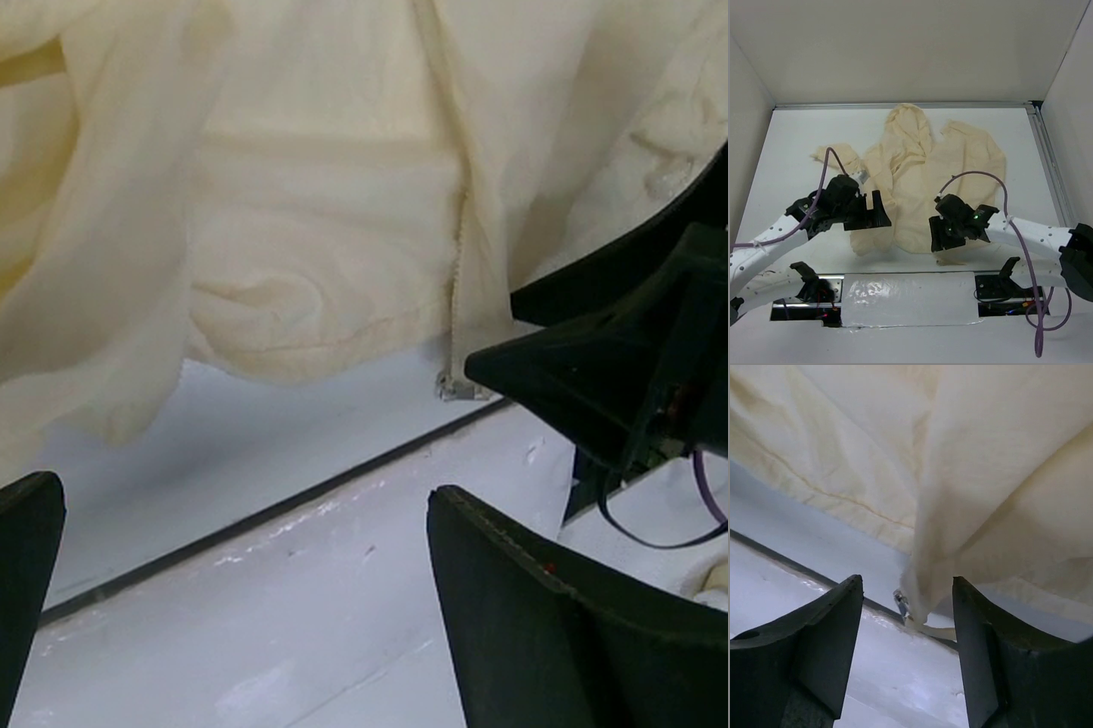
Relative to the jaws, the side-to-side position of the jacket at (235, 187) is 8 mm left.
Along where the gripper points, the separation between its tips and the jacket at (235, 187) is 146 mm.
